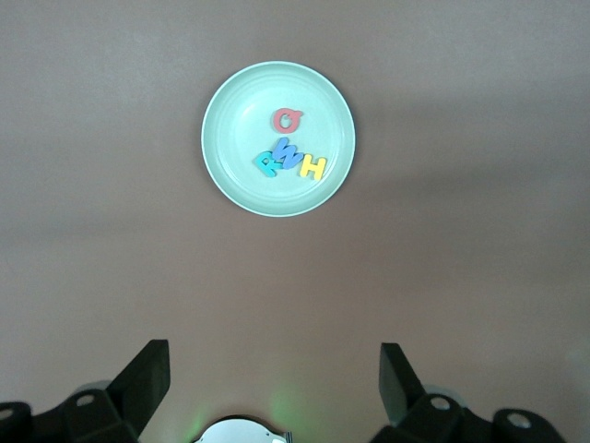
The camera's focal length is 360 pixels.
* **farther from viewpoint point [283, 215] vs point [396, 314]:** point [396, 314]
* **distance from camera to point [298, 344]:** 24 inches
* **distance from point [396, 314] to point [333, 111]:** 14 inches
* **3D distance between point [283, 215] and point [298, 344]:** 10 inches
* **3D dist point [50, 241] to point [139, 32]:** 13 inches
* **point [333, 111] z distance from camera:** 18 inches
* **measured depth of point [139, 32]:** 17 inches
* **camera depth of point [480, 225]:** 22 inches
